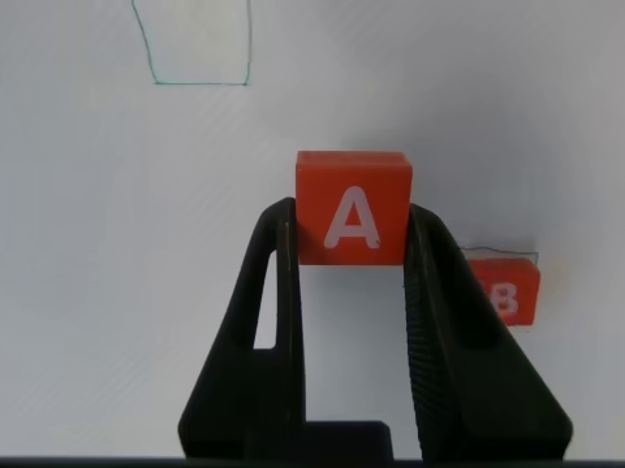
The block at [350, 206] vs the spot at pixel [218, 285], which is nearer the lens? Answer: Closer: the block at [350, 206]
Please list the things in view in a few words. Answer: Black gripper, two red lettered blocks, white surface, drawn outlines
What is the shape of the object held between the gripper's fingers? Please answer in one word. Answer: Cube
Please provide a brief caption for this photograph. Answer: Gripper holding a lettered block
